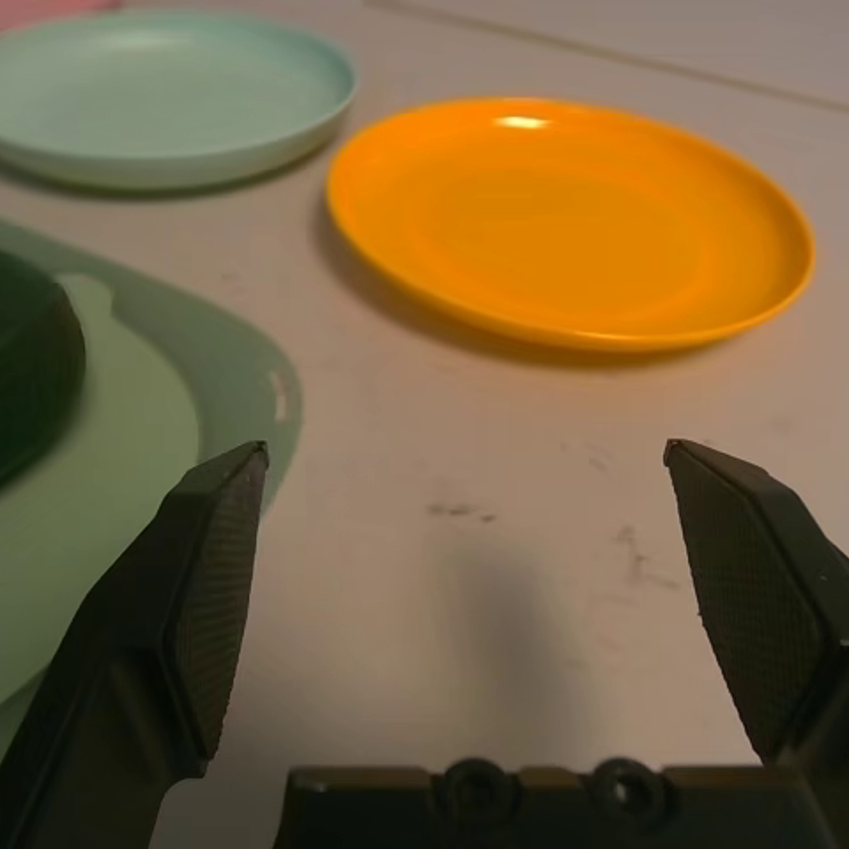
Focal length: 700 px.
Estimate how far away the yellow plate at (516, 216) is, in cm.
28.3
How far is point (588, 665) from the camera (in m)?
0.183
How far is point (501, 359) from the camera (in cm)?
26.4
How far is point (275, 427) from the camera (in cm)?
22.9
